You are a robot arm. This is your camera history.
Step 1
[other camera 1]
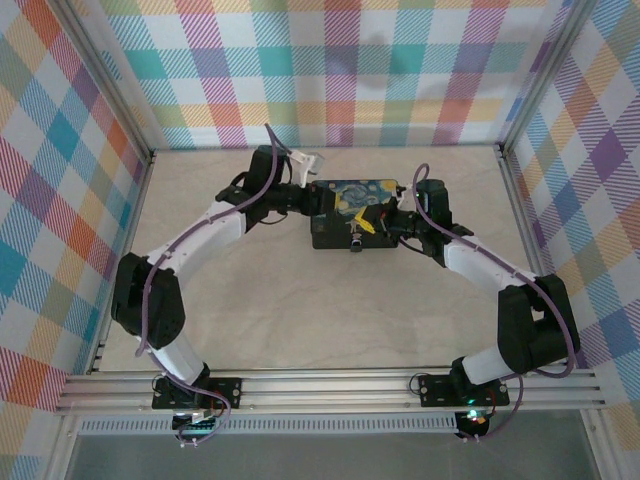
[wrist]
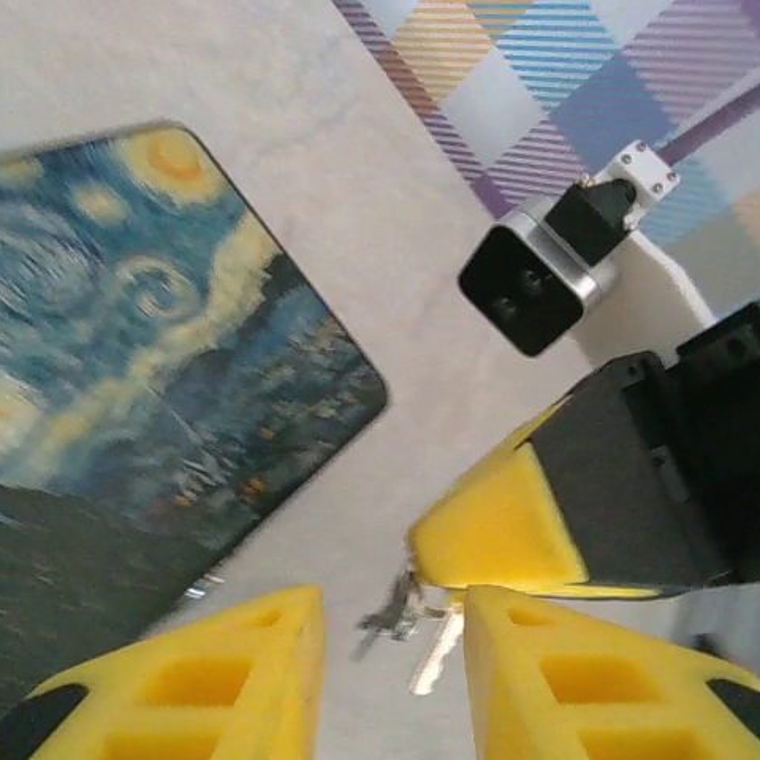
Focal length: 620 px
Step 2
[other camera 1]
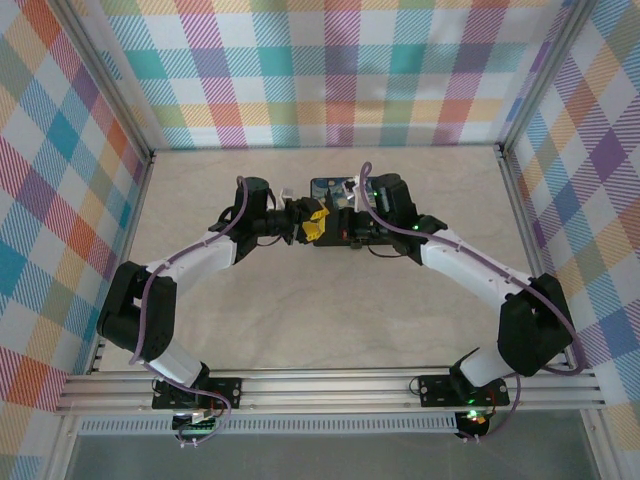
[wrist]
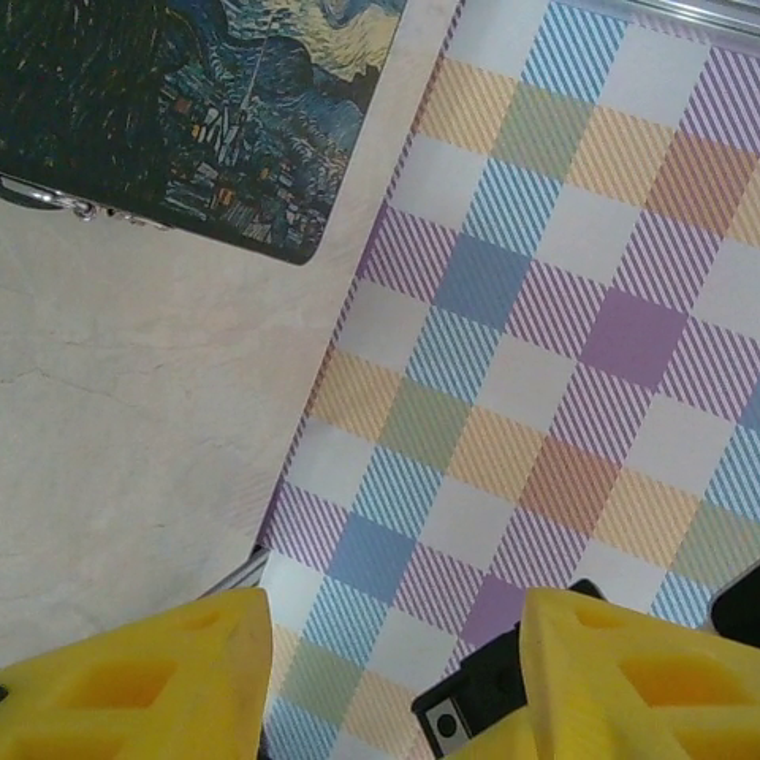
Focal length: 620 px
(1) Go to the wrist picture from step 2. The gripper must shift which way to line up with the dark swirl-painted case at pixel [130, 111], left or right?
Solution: The lateral correction needed for the dark swirl-painted case at pixel [130, 111] is to the left.
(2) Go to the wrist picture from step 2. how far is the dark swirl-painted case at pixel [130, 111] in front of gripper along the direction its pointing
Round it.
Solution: The approach-axis offset between the TCP and the dark swirl-painted case at pixel [130, 111] is 10 cm.
